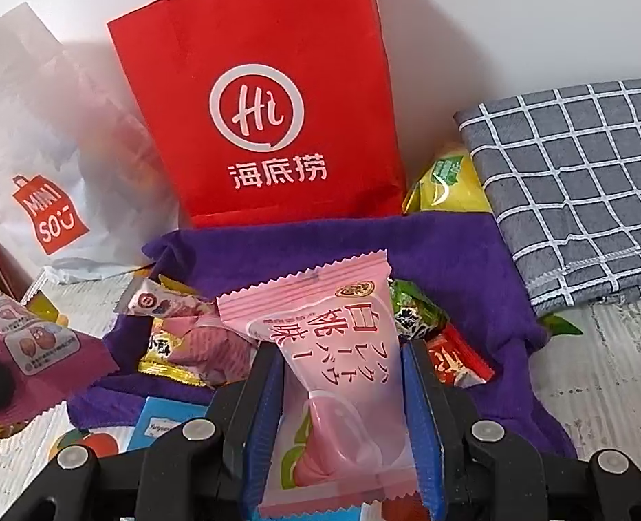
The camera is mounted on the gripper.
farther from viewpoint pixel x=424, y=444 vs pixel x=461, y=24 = pixel x=461, y=24
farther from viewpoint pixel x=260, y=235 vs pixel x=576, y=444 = pixel x=260, y=235
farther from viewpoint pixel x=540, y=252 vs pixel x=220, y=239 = pixel x=220, y=239
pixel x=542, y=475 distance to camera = 6.2 cm
